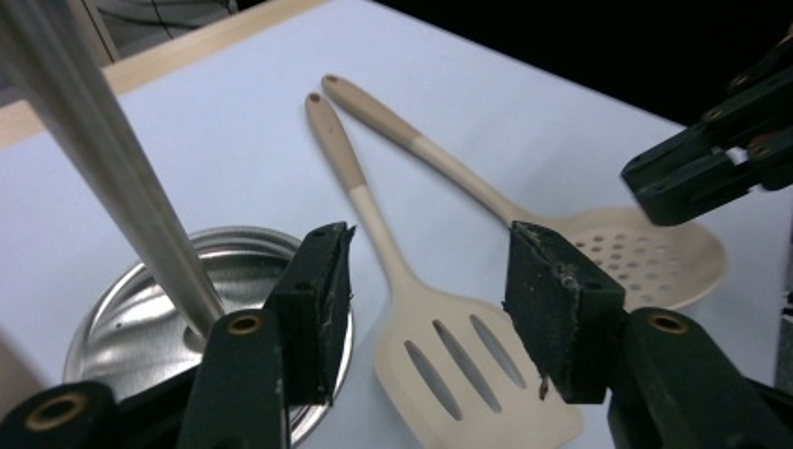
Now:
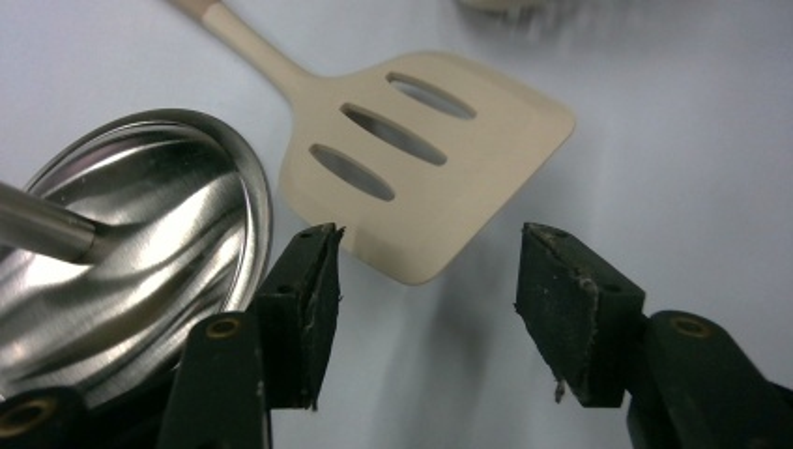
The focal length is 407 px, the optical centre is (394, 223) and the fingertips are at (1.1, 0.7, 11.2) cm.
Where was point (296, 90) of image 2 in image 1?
[401, 286]
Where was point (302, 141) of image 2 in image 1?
[396, 331]
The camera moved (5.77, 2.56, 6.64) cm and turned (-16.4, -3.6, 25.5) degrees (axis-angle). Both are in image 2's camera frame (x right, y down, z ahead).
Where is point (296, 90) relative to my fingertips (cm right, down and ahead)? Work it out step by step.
Same point in image 1: (401, 286)
Lens distortion: small
Corrected for the turn = (401, 286) rotated by (16.4, 3.6, -25.5) degrees = (427, 158)
Disparity in x = 427 - 296 = 131 px
Pixels from centre = 427 - 394 = 33 px
Depth = (focal length · move right - pixels from centre · move ahead) / disparity = (407 · 5.77 - 33 · 6.64) / 131 = (2348.39 - 219.12) / 131 = 2129.27 / 131 = 16.3 cm
Right of the camera = (x - centre x) · depth / focal length = (296 - 394) · 16.3 / 407 = -3.9 cm
Down from the camera = (y - centre y) · depth / focal length = (90 - 223) · 16.3 / 407 = -5.3 cm
From the fingertips = (right, down, depth) - fingertips = (-3.9, -5.3, 16.3) - (1.1, 0.7, 11.2) = (-5.0, -6.0, 5.1) cm
Is that point where the fingertips would close? no
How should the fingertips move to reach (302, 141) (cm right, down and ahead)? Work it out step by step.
Same point in image 1: (396, 331)
Lens distortion: small
Corrected for the turn = (396, 331) rotated by (16.4, 3.6, -25.5) degrees = (440, 199)
Disparity in x = 440 - 302 = 138 px
Pixels from centre = 440 - 394 = 46 px
Depth = (focal length · move right - pixels from centre · move ahead) / disparity = (407 · 5.77 - 46 · 6.64) / 138 = (2348.39 - 305.44) / 138 = 2042.95 / 138 = 14.8 cm
Right of the camera = (x - centre x) · depth / focal length = (302 - 394) · 14.8 / 407 = -3.3 cm
Down from the camera = (y - centre y) · depth / focal length = (141 - 223) · 14.8 / 407 = -3.0 cm
From the fingertips = (right, down, depth) - fingertips = (-3.3, -3.0, 14.8) - (1.1, 0.7, 11.2) = (-4.4, -3.7, 3.6) cm
Is that point where the fingertips would close? no
